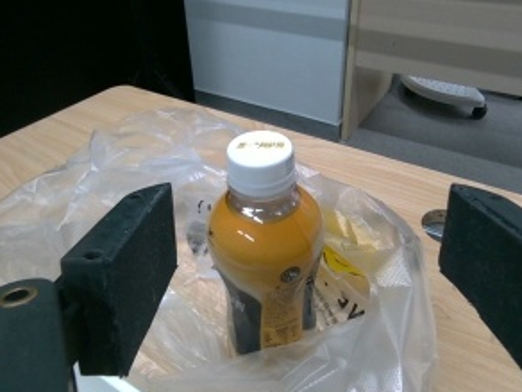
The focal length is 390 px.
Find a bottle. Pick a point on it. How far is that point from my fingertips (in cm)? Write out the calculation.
Where the fingertips would meet: at (305, 204), depth: about 11.2 cm
Bottle: at (265, 219), depth: about 17.4 cm
Ahead = object depth - fingertip depth = 17.4 - 11.2 = 6.2 cm
Right of the fingertips: about -1.3 cm
Down from the fingertips: about 1.0 cm
Total distance = sqrt(ahead^2 + right^2 + down^2) = sqrt(6.2^2 + (-1.3)^2 + 1.0^2) = 6.4 cm
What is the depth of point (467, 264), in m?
0.089
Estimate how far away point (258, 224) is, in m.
0.175
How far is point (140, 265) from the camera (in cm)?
7.8
